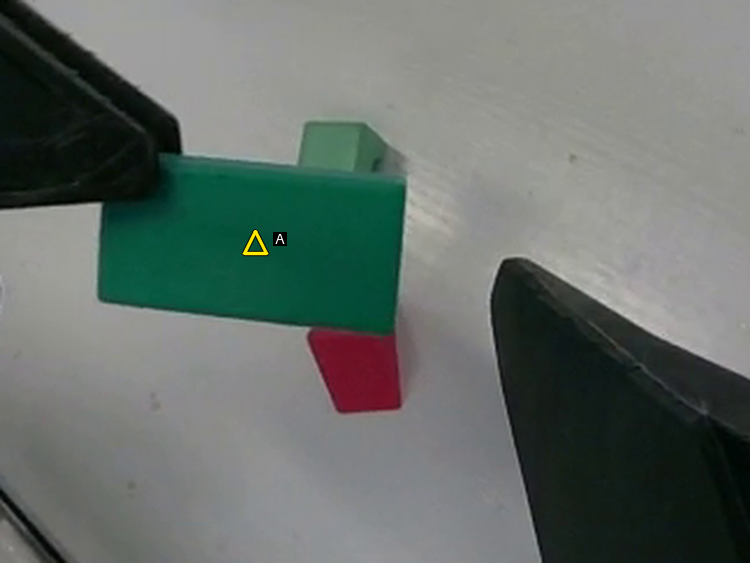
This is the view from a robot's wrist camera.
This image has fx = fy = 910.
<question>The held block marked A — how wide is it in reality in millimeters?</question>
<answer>31 millimeters</answer>
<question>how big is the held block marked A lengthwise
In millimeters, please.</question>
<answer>60 millimeters</answer>
